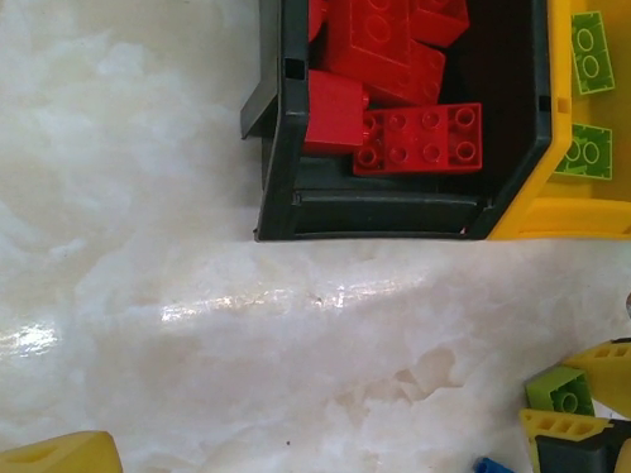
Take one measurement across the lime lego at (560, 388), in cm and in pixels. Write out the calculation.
Real span ≈ 3.8 cm
Edges: (525, 386), (589, 391)
Span in the image = sqrt((589 - 525)^2 + (391 - 386)^2) = 64 px
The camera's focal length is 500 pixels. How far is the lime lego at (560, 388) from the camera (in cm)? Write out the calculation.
Depth = focal length * real span / span in the image = 500 * 3.8 / 64 = 29.7 cm
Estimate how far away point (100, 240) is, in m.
0.216
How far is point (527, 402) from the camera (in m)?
0.315
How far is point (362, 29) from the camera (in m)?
0.211
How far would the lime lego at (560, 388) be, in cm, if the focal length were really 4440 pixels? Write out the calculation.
Depth = focal length * real span / span in the image = 4440 * 3.8 / 64 = 263.6 cm
